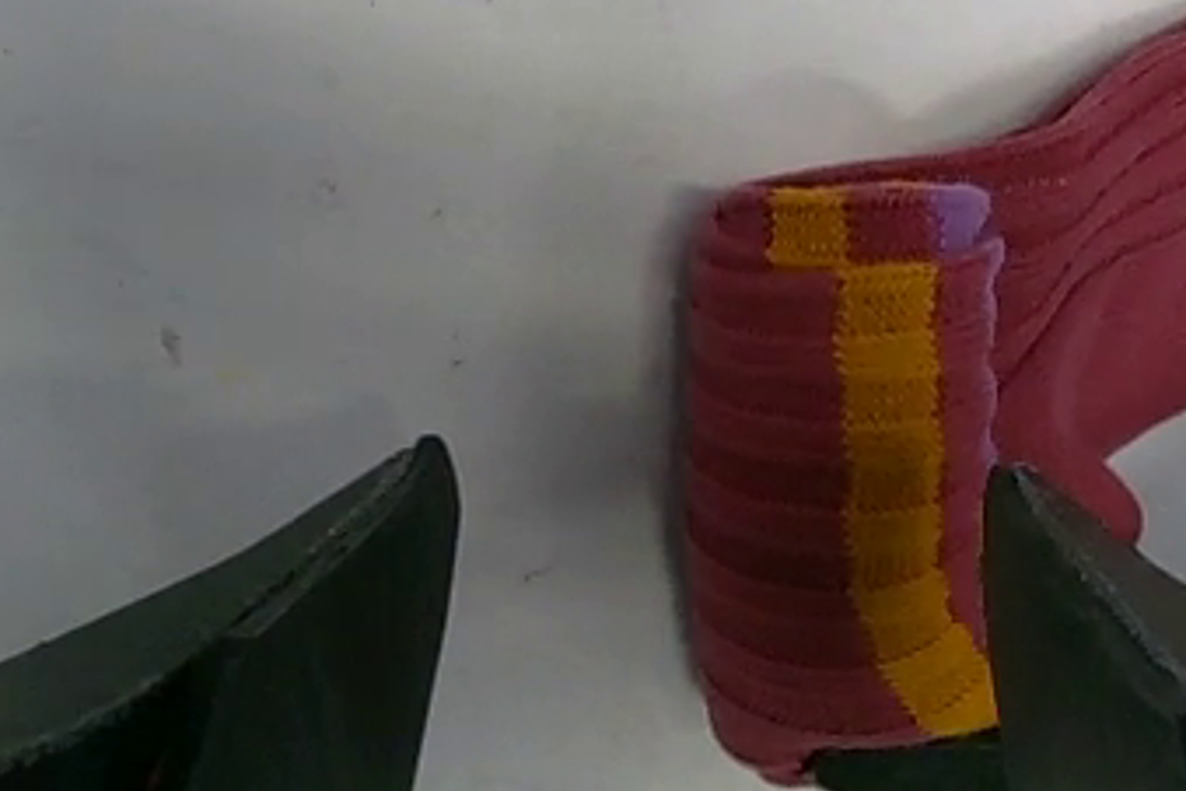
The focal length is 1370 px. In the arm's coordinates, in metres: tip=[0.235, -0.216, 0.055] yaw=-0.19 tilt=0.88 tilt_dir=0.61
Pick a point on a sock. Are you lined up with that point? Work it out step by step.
Sock: at (1030, 295)
Where the gripper would land, going straight down: (508, 376)
Offset right in the picture ≈ 0.088 m
Offset up in the picture ≈ 0.000 m
Picture right, in the arm's axes = (cos(yaw), sin(yaw)) = (cos(-0.19), sin(-0.19)) = (0.982, -0.189)
Picture up, in the arm's axes = (-sin(yaw), cos(yaw)) = (0.189, 0.982)
Move = offset right × picture right + offset up × picture up = 0.088 × (0.982, -0.189) + 0.000 × (0.189, 0.982) = (0.086, -0.017) m
Goal = tip + move = (0.235, -0.216) + (0.086, -0.017) = (0.321, -0.233) m
Length of the move = √(0.086² + (-0.017)²) = 0.088 m
Lined up (within 0.02 m)? 0.088 ≥ 0.02, so no
